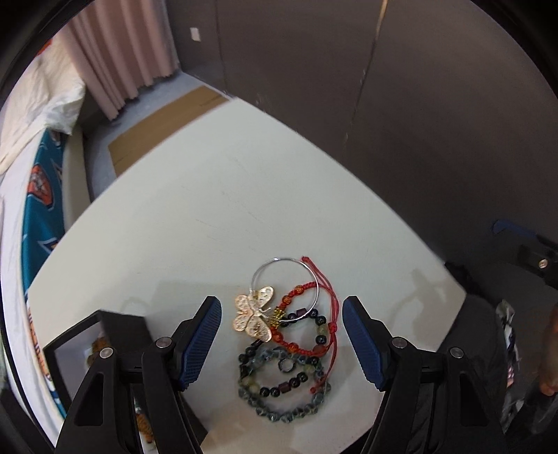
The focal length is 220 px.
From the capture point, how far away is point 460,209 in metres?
0.406

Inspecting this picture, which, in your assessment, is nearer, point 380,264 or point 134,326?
point 134,326

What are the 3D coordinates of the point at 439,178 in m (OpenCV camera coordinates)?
(0.403, -0.161, 0.416)

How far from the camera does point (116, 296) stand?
154 millimetres

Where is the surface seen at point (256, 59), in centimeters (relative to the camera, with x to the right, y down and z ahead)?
(-9.4, -70.8, 60.2)

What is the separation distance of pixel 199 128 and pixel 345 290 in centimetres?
24.0

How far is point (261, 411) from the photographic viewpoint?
0.406 ft

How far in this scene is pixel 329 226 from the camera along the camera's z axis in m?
0.179

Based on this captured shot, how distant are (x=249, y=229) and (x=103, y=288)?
162 mm

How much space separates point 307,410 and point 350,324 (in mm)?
87

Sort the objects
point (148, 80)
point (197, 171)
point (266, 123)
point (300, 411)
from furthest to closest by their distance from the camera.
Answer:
point (148, 80) → point (266, 123) → point (197, 171) → point (300, 411)

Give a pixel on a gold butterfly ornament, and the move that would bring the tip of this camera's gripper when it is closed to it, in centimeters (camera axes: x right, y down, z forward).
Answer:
(254, 316), offset (-1.9, 2.0, 2.2)

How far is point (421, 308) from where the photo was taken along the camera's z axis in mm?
151

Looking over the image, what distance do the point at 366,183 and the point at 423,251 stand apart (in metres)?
0.556

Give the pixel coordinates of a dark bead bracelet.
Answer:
[321, 339]

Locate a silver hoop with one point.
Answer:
(285, 279)

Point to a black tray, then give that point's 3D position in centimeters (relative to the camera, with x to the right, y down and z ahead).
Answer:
(107,334), at (-10.8, 5.7, 9.2)

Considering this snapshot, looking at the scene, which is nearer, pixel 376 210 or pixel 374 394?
pixel 374 394

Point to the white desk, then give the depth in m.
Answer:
(209, 217), 0.182 m

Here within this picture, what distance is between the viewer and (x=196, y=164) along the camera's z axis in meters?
0.203

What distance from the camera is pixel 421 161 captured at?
1.426 feet

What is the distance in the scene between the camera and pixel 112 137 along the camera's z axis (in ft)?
2.848

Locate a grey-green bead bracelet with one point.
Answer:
(286, 417)
